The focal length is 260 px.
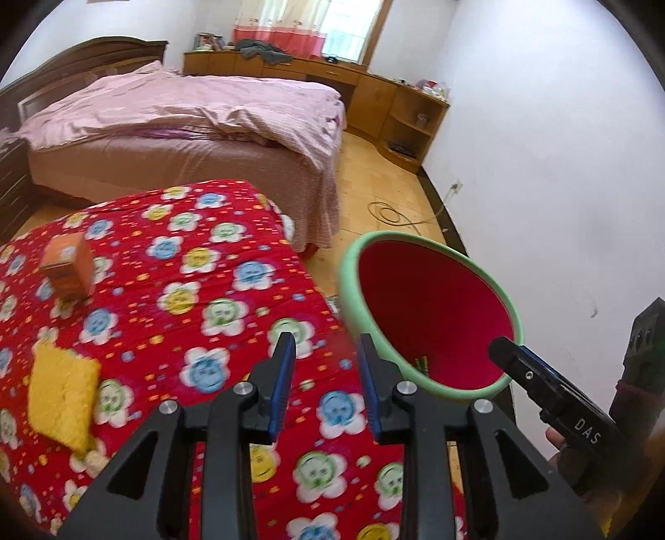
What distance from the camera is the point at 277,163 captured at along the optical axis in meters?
0.71

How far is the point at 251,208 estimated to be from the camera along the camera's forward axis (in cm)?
31.2

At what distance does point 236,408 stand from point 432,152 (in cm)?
244.7

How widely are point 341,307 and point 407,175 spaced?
2.32 m

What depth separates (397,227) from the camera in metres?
1.48

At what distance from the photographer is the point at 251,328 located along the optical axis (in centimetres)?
19.9

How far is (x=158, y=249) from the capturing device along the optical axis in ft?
0.74

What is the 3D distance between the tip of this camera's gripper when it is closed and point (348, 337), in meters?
0.09

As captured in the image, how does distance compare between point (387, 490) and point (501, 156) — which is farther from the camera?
point (501, 156)

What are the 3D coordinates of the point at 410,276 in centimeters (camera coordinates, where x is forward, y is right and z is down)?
(37.0, 12.0, 0.2)

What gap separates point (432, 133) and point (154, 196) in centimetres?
240.7

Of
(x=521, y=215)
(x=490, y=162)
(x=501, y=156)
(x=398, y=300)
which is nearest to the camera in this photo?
(x=398, y=300)

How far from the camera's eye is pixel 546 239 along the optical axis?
2.410 ft

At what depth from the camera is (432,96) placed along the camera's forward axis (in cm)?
177.5

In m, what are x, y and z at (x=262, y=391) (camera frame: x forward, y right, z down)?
(0.077, -0.022, 0.039)

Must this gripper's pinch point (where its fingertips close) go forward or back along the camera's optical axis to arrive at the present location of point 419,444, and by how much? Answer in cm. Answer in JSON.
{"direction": "back", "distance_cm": 7.8}

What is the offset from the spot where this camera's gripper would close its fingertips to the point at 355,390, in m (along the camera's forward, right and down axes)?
(0.054, 0.021, 0.055)

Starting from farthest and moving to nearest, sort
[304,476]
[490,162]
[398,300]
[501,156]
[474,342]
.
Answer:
1. [490,162]
2. [501,156]
3. [398,300]
4. [474,342]
5. [304,476]

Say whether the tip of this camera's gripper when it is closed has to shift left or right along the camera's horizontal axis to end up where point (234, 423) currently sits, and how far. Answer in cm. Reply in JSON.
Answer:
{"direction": "left", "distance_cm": 2.7}

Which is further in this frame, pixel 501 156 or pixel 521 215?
pixel 501 156

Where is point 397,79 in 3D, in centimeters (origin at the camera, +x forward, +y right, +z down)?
(243.0, 85.8, -245.5)

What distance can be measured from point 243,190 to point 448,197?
164.7cm

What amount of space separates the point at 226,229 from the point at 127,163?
83.5 centimetres

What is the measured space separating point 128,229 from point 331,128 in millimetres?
909

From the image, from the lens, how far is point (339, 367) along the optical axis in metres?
0.19

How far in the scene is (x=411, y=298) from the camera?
1.279 feet

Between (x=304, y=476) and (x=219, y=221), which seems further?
(x=219, y=221)
